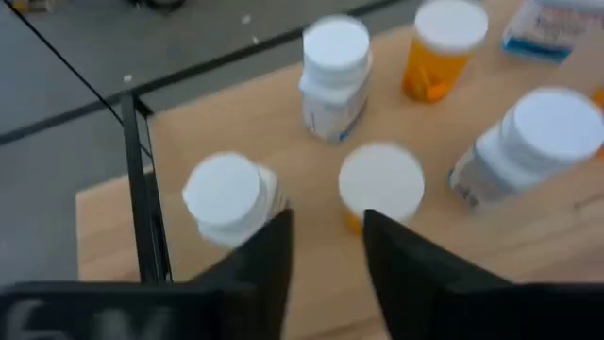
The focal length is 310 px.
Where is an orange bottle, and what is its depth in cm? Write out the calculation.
Position in the image: (381, 184)
Endpoints: (340, 195), (423, 176)
Span in the image = sqrt((423 - 340)**2 + (195 - 176)**2) = 85 px
Actual span ~ 4.5 cm
Distance = focal length * actual span / span in the image = 310 * 4.5 / 85 = 16.4 cm
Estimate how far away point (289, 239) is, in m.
0.091
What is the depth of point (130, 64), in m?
1.676
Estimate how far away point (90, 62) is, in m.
1.722
